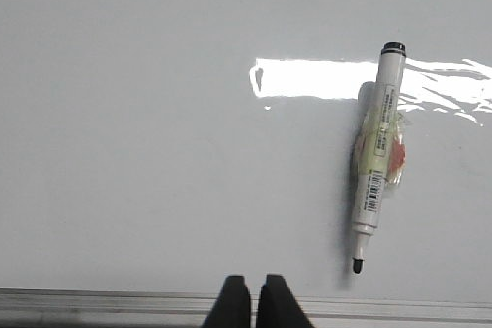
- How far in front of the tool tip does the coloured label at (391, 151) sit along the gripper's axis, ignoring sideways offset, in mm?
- 166 millimetres.
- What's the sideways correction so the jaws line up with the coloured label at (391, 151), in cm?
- Right by 8.0 centimetres.
